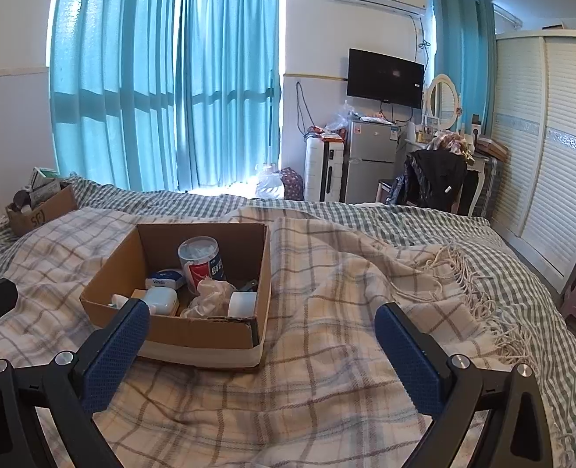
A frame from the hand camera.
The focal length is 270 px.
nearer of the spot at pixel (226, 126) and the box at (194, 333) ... The box at (194, 333)
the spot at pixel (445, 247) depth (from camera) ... 17.7 inches
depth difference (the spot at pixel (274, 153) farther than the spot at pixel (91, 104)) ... 58.8 inches
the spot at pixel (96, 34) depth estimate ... 32.5 inches
